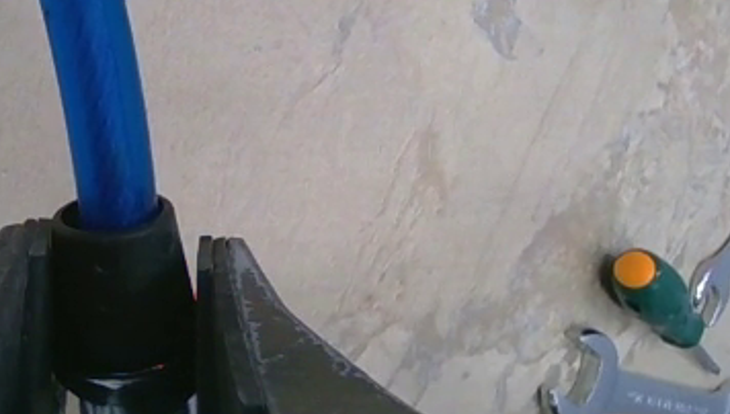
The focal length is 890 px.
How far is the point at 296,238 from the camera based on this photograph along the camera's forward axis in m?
0.286

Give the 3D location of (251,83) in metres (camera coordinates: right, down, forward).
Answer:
(-0.034, -0.036, 0.257)

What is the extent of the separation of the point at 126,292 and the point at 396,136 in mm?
192

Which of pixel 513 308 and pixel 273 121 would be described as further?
pixel 513 308

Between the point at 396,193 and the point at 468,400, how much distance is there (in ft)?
0.343

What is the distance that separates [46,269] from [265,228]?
0.155m

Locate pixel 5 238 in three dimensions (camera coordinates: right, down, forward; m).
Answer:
(-0.054, 0.005, 0.126)

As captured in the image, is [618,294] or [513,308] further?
[618,294]

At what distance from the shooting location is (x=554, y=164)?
388mm

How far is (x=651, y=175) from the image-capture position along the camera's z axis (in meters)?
0.452

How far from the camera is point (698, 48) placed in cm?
46.4

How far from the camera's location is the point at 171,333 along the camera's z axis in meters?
0.134

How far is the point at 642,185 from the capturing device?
1.474ft

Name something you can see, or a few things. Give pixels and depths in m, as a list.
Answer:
- wrench (649, 388): 0.484 m

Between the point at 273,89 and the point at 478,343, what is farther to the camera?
the point at 478,343

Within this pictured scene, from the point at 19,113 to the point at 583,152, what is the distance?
0.265 metres

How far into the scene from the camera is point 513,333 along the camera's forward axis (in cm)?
39.3

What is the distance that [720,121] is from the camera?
498 millimetres
